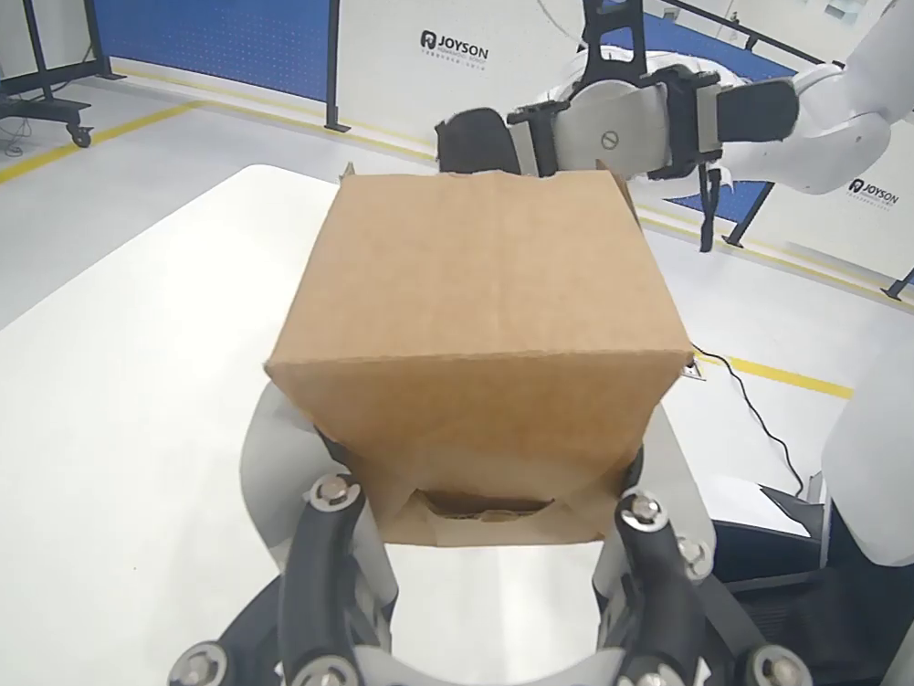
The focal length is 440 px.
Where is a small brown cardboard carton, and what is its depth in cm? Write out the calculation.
Location: (487, 337)
Opposite edges: (267, 363), (688, 355)
Apparent size = sqrt((688 - 267)^2 + (363 - 355)^2) = 421 px
Physical size: about 7.4 cm
Distance from the camera = focal length * physical size / apparent size = 440 * 7.4 / 421 = 7.7 cm
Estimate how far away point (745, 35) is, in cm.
241.6
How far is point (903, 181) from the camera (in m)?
2.794
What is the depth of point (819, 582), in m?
0.651
